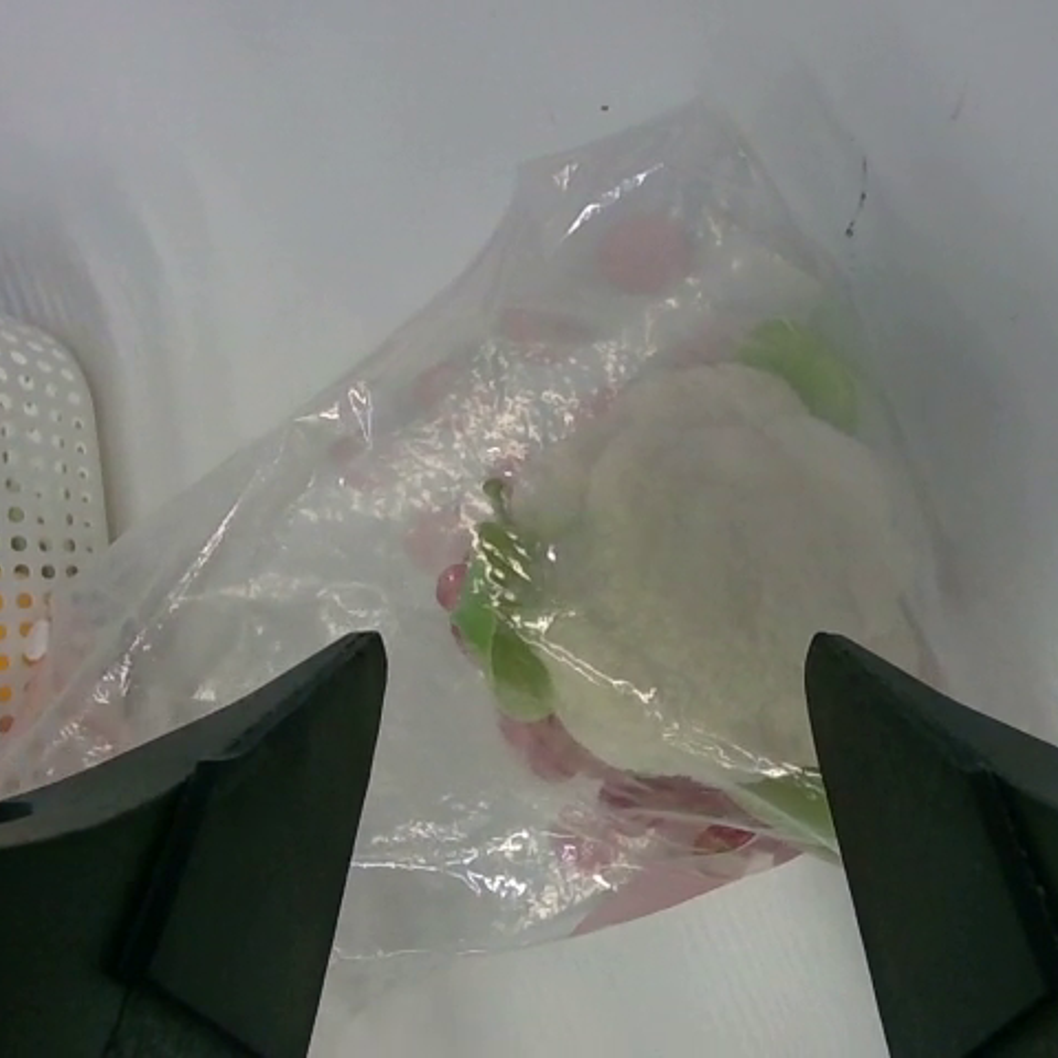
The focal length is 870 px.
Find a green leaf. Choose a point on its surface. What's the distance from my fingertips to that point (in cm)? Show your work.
Where the fingertips would meet: pixel (591, 651), depth ~ 14.9 cm
Green leaf: pixel (792, 351), depth ~ 26.1 cm
Forward = object depth - fingertip depth = 26.1 - 14.9 = 11.2 cm
Right of the fingertips ~ 5.9 cm
Down from the fingertips ~ -7.6 cm
Total distance = sqrt(forward**2 + right**2 + down**2) = sqrt(11.2**2 + 5.9**2 + (-7.6)**2) = 14.8 cm
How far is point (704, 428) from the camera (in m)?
0.227
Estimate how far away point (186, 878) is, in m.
0.079
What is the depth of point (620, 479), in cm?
22.2
